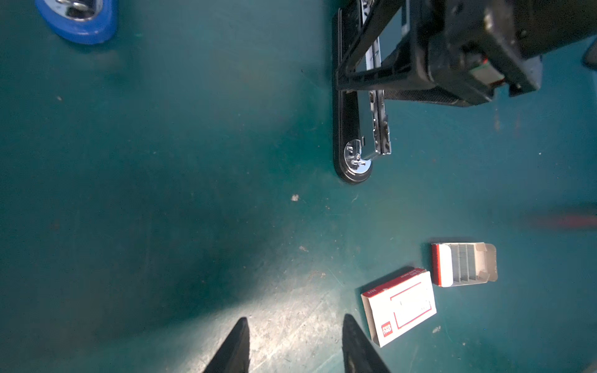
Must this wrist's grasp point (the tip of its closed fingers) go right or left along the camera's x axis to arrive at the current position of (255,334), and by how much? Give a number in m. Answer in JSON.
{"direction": "left", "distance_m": 0.027}

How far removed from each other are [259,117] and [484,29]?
130mm

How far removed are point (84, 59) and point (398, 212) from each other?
0.845 feet

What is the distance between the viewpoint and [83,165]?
0.123 meters

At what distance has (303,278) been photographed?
163 mm

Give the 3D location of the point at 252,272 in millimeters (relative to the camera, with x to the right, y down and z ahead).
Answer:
(-30, 48, 150)

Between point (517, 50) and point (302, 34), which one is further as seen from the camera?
point (302, 34)

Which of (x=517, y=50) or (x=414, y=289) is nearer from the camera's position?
(x=517, y=50)

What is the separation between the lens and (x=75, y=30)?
4.75 inches

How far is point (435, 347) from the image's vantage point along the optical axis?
202mm

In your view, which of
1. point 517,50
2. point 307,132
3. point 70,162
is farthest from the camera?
point 307,132

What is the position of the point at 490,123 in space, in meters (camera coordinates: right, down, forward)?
(0.248, -0.091, 0.266)

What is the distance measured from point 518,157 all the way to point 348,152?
0.907 feet

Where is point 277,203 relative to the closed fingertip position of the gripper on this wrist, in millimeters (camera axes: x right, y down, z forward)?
(-12, -48, 67)

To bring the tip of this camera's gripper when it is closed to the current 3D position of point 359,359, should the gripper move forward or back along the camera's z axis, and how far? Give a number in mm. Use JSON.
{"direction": "back", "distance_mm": 25}

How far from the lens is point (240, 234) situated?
150mm

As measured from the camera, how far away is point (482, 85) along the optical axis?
105 millimetres

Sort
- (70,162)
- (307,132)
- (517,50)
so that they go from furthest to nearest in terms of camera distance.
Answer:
(307,132), (70,162), (517,50)

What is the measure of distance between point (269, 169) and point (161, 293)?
104 millimetres

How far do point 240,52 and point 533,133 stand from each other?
409 mm

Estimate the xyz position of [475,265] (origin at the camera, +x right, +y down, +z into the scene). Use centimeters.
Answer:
(19.3, 6.5, 22.3)

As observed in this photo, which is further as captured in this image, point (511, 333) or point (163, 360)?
point (511, 333)

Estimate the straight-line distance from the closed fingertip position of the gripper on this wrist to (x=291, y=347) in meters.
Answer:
0.079

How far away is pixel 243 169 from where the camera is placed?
15.5 centimetres

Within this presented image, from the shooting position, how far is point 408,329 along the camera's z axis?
17.8 cm

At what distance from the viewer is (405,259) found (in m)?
0.199

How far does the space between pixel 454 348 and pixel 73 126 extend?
1.162 ft
